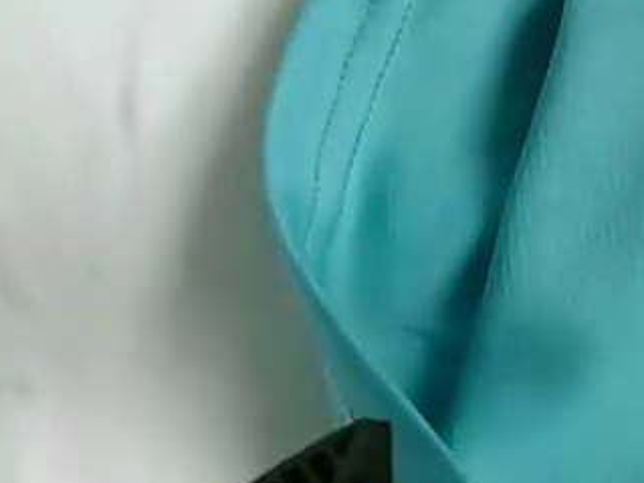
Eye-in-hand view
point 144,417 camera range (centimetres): 18.4
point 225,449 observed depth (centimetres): 18.4
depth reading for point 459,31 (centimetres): 18.8
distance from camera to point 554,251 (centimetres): 17.0
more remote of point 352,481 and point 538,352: point 538,352
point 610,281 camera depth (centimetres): 16.7
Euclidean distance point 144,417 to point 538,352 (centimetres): 7.9
